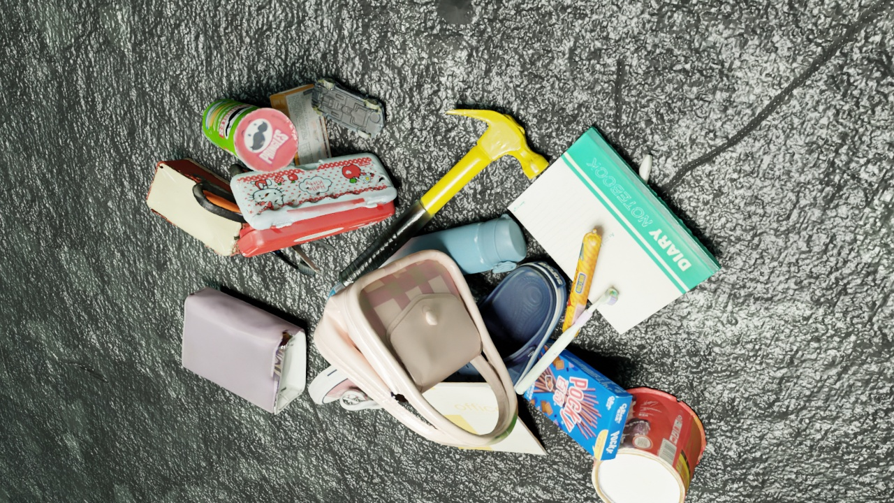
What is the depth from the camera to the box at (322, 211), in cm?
80.4
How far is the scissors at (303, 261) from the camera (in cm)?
87.3
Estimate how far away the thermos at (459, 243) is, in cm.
83.2
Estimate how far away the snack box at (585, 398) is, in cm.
79.4
